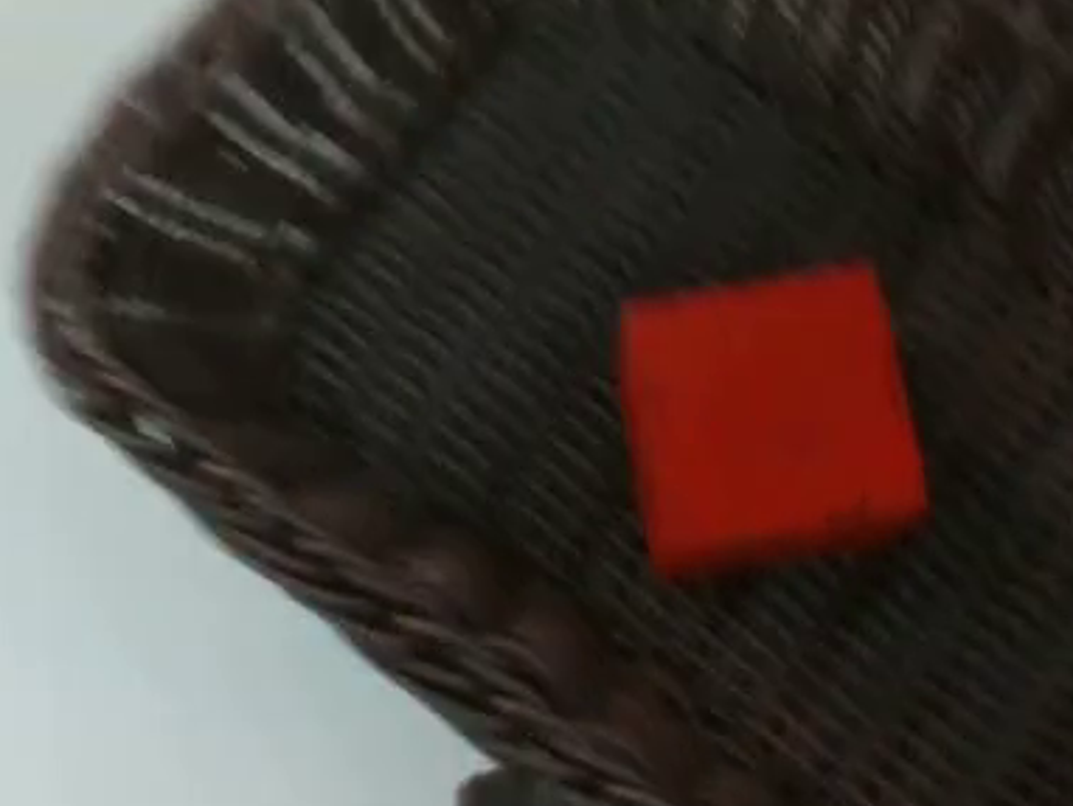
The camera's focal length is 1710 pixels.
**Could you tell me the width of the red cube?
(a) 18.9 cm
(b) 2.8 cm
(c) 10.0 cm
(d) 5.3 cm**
d

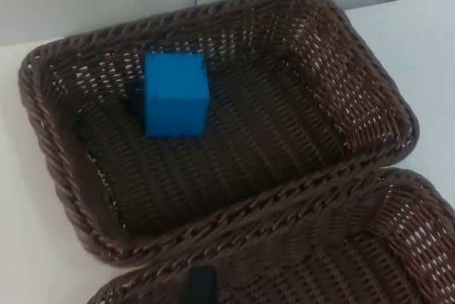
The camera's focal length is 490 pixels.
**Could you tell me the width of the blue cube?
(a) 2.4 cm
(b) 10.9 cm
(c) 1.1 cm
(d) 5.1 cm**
d

